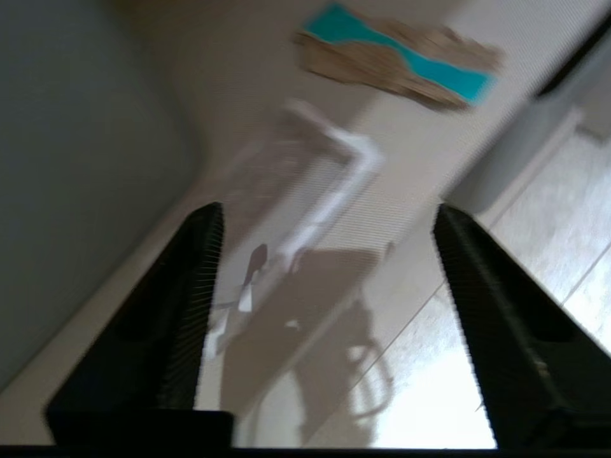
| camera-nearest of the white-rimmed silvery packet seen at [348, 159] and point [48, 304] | Point [48, 304] |
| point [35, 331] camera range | 23.9 cm |
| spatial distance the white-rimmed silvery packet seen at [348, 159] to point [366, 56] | 8.6 cm |
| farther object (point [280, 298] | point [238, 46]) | Point [238, 46] |
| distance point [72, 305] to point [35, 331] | 2.4 cm |
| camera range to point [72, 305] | 25.3 cm |
